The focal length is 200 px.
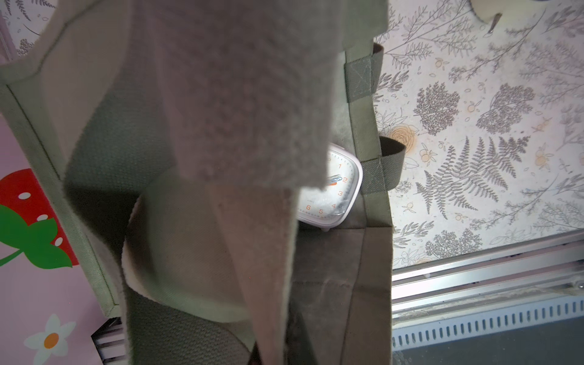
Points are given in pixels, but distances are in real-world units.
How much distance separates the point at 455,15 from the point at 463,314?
0.41m

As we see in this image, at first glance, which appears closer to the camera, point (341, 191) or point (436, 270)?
point (341, 191)

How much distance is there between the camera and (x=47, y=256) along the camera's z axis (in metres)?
0.34

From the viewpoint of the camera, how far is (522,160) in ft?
0.94

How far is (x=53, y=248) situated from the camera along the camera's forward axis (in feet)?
1.13

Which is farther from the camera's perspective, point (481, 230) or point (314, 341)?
point (481, 230)

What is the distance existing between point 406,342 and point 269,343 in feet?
1.30

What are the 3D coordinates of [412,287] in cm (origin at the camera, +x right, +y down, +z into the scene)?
(20.6, 14.8, 32.7)

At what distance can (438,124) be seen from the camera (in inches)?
11.09

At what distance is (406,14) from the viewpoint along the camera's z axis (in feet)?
0.85

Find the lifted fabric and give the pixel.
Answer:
(221, 94)

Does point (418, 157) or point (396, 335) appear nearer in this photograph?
point (418, 157)

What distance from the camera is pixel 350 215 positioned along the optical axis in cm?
23.9

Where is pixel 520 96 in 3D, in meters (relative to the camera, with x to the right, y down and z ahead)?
(0.312, -0.116, 0.270)

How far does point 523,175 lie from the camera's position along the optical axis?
0.29 meters

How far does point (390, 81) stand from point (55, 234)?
581 millimetres

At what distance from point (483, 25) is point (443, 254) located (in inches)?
11.55

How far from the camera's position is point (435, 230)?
12.17 inches
